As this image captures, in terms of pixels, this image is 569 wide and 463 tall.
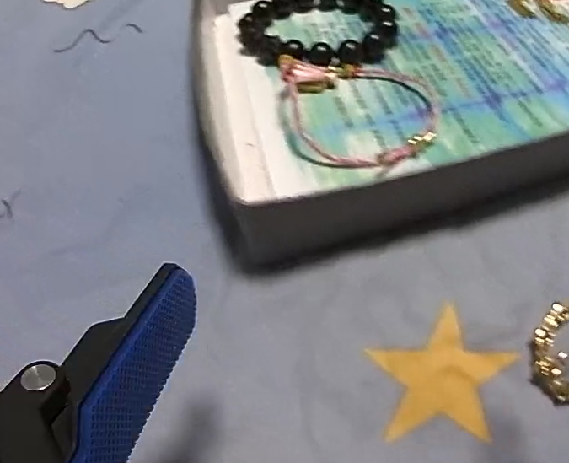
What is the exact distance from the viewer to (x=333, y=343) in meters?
0.18

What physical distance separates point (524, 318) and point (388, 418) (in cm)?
6.2

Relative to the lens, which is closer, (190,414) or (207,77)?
(190,414)

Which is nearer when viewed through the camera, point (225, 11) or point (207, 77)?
point (207, 77)

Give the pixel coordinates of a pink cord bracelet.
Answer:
(359, 122)

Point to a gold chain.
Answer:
(566, 363)

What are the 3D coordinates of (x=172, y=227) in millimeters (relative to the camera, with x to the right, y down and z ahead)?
(-46, -1, 212)

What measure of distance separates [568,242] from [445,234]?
51 mm

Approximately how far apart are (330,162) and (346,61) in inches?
2.61

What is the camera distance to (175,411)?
0.548 feet

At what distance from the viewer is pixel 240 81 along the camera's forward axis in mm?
260

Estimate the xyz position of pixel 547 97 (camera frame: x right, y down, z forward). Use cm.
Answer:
(13.3, -6.5, 23.2)

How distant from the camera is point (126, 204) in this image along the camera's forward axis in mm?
220

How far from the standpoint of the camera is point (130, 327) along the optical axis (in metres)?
0.10

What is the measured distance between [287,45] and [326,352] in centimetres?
16.0

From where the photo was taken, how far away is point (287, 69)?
25.5 centimetres

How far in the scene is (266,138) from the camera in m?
0.23

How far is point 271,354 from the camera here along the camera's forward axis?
0.18 meters

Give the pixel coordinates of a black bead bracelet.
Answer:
(317, 24)

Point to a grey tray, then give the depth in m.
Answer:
[473,198], 0.191 m
